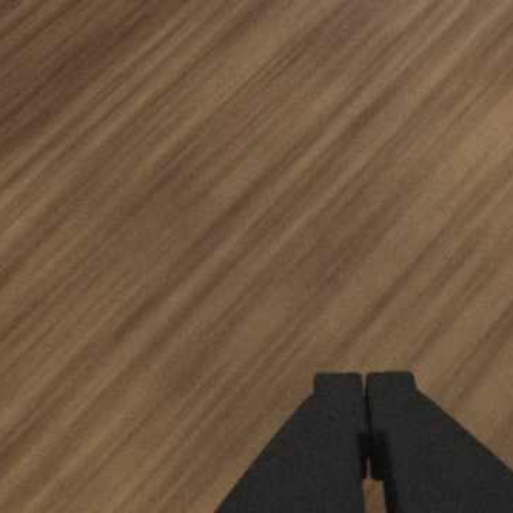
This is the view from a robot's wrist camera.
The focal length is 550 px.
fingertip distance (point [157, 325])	82 mm
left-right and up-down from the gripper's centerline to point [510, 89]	right by 61 mm, then up by 41 mm
